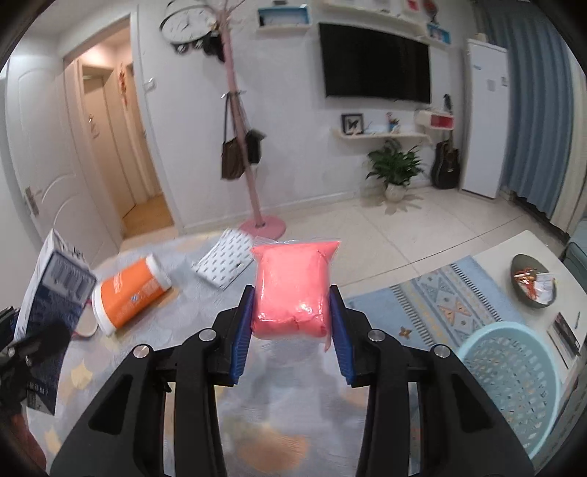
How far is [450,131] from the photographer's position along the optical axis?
1735 millimetres

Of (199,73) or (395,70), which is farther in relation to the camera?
(395,70)

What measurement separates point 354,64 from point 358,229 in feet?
4.153

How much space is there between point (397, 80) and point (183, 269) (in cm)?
199.6

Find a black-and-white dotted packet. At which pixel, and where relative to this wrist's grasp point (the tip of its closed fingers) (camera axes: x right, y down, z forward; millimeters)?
(226,262), offset (-87, -5, 150)

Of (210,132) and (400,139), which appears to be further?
(400,139)

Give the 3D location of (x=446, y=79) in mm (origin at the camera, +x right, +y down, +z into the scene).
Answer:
(1545, -1604, 1442)

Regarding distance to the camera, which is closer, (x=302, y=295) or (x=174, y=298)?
(x=302, y=295)

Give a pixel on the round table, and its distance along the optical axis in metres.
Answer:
(116, 352), 0.192 metres

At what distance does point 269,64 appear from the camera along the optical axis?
122.9 cm

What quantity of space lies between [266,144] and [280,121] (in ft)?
0.648

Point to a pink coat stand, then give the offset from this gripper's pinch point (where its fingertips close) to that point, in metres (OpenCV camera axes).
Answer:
[253,184], offset (-0.269, -0.406, 1.360)

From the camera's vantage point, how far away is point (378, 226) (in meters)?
1.578

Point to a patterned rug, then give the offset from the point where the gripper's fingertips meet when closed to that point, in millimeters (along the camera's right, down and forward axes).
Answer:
[440, 301], offset (453, 157, 438)

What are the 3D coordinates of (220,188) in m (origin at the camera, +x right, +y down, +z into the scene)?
(-0.568, -0.388, 1.672)

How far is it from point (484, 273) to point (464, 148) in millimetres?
1946

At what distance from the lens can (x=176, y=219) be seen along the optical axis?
5.682ft

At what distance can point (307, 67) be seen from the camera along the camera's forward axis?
1.286 m

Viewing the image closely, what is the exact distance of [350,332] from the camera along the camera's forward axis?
0.082 m

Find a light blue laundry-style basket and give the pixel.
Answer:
(514, 374)

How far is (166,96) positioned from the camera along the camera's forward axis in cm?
117.6

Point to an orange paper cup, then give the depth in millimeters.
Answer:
[132,297], 221 millimeters

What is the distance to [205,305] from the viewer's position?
24.9 centimetres
